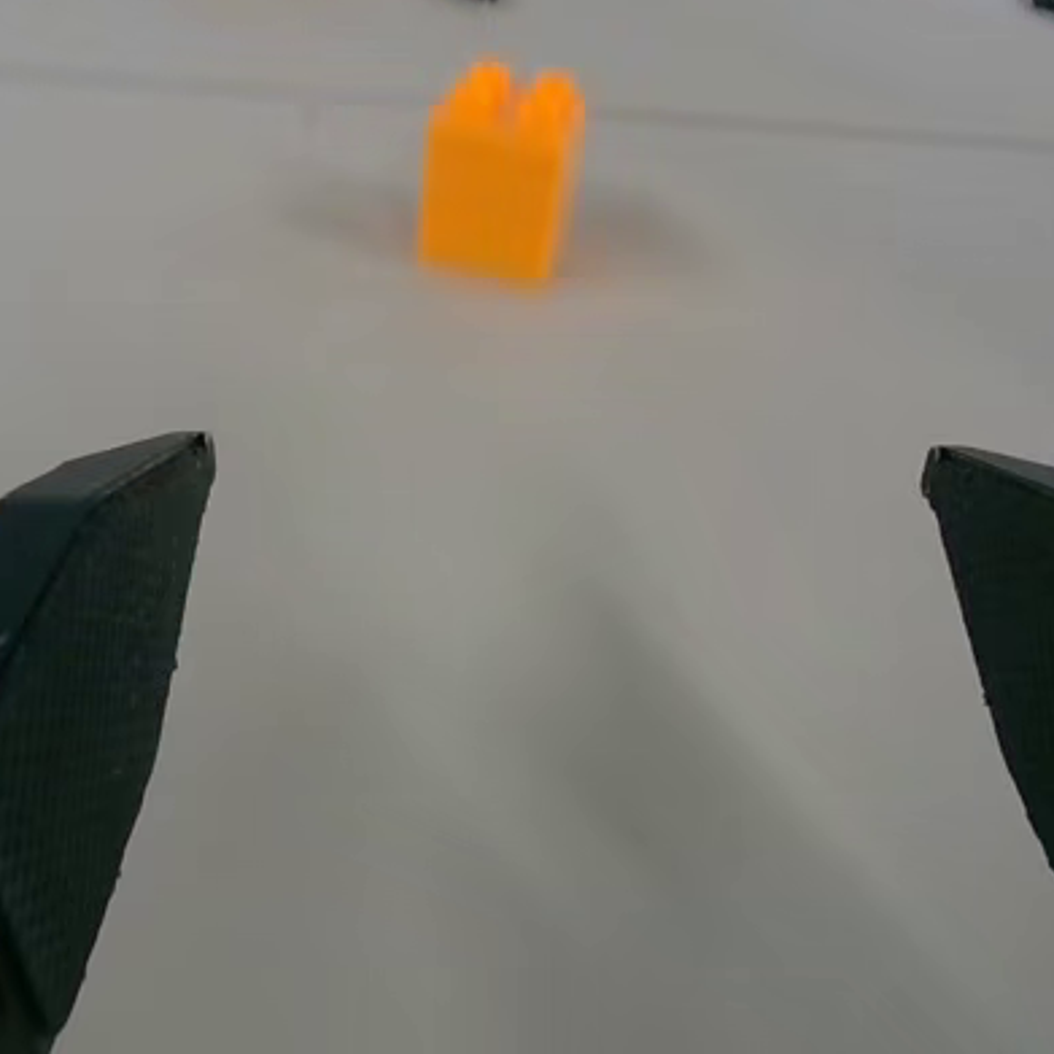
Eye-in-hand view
Prompt: What's the minimum gripper opening that fits around the orange-yellow cube at 502,171?
A. 19 mm
B. 33 mm
C. 11 mm
D. 57 mm
Response: B

